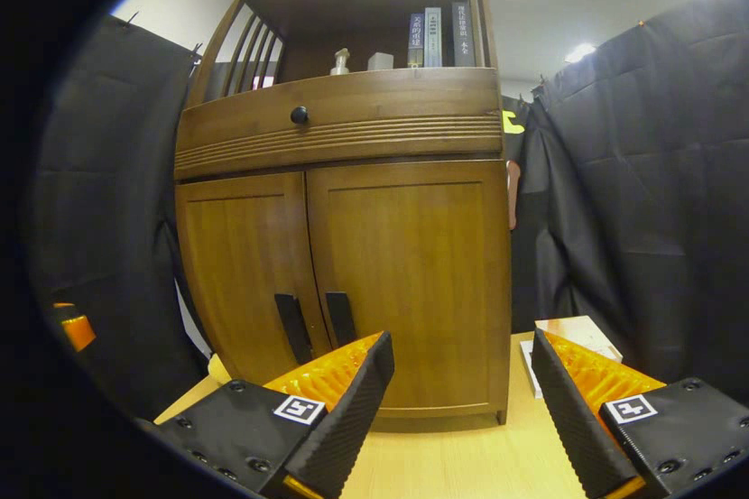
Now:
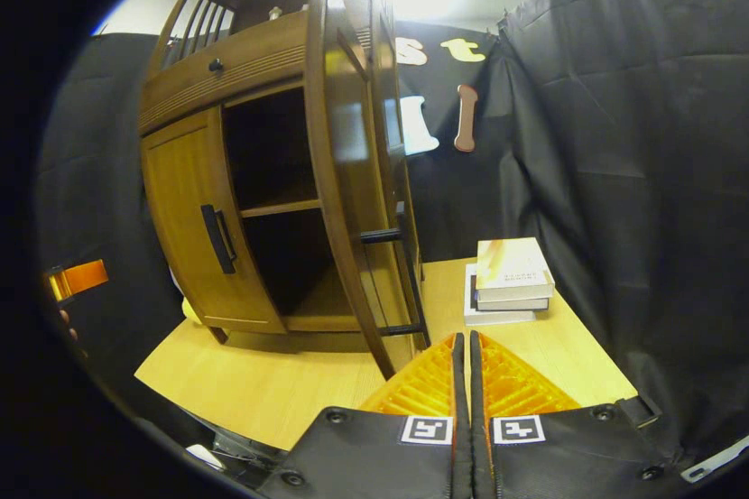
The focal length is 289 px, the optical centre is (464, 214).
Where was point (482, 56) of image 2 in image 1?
[521, 127]
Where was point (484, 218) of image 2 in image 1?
[524, 296]
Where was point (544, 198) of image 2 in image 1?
[580, 275]
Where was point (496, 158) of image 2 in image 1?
[533, 235]
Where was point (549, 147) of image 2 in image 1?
[587, 223]
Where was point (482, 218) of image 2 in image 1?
[523, 295]
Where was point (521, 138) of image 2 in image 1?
[557, 215]
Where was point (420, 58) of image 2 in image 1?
hidden
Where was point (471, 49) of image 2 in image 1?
[510, 119]
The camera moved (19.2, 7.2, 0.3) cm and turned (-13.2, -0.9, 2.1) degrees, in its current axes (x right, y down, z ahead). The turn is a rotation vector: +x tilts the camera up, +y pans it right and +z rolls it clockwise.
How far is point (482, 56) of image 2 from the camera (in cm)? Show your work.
Match in image 1: (521, 127)
Lens distortion: too large to triangulate
Depth ≈ 125.7 cm
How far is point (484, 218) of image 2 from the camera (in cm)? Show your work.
Match in image 1: (524, 296)
Lens distortion: too large to triangulate
Depth ≈ 132.3 cm
